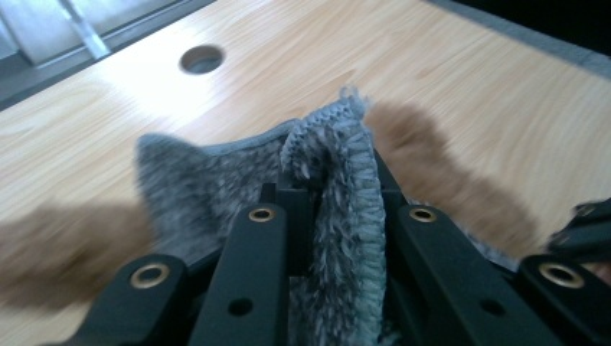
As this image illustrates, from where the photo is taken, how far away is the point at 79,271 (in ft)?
0.725

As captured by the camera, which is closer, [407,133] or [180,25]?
[407,133]

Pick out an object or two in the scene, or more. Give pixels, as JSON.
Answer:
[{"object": "grey knit", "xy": [193, 188]}]

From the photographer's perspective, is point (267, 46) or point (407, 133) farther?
point (267, 46)

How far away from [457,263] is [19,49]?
73.45 inches

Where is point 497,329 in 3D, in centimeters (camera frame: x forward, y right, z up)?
(4.5, 2.8, -2.3)

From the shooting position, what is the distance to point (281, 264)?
2.39 inches

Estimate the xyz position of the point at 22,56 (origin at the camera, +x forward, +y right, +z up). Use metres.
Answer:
(1.334, -1.212, 0.497)

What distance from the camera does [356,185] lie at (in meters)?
0.081

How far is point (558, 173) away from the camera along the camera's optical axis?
24.3 cm

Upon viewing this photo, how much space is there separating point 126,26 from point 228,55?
4.827ft

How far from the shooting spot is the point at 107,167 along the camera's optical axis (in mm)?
269

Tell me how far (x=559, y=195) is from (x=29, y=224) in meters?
0.410

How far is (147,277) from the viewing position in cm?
6.2

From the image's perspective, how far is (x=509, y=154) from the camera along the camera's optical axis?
25.4 centimetres

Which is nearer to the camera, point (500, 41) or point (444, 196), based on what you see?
point (444, 196)

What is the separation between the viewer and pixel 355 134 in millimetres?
87

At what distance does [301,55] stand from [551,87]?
0.800 ft
